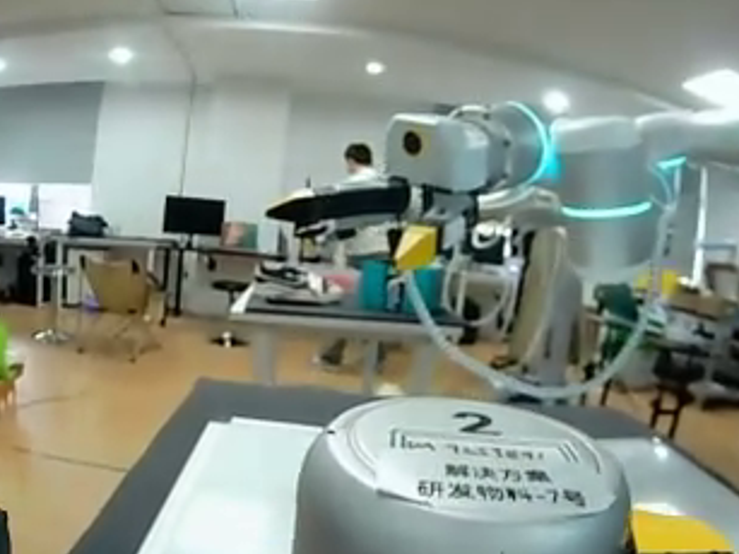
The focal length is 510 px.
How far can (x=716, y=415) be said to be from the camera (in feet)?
10.500

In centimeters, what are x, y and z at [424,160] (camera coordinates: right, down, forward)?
(5.1, -10.4, 44.8)

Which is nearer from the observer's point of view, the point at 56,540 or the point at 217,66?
the point at 56,540

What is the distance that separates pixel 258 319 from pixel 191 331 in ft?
10.645

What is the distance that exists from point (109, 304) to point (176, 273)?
1658 mm

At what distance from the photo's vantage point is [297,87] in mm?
5011

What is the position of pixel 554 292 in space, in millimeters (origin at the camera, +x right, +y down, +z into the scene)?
(854, 66, 2237)

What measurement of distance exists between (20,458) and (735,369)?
519.8cm

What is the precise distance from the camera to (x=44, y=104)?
14.804 ft

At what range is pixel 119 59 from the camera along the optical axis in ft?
13.310

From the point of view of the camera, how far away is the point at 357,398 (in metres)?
0.694

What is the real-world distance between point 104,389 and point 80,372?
1.155 ft

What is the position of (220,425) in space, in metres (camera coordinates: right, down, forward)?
(-0.165, 0.167, 0.537)

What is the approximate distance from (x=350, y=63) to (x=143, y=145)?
2.288m

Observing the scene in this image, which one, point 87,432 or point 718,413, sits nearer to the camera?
point 87,432

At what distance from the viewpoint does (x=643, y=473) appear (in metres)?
0.503

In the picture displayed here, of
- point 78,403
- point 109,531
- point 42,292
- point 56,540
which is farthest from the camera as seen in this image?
point 42,292

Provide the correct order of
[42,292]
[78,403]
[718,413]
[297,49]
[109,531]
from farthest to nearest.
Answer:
[42,292] > [297,49] > [718,413] > [78,403] > [109,531]

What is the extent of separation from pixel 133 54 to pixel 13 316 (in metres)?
2.645

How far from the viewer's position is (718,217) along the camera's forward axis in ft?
14.863

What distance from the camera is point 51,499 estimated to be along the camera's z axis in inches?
55.75

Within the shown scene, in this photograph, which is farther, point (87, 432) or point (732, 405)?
point (732, 405)

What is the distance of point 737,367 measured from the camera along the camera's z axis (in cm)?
371.2
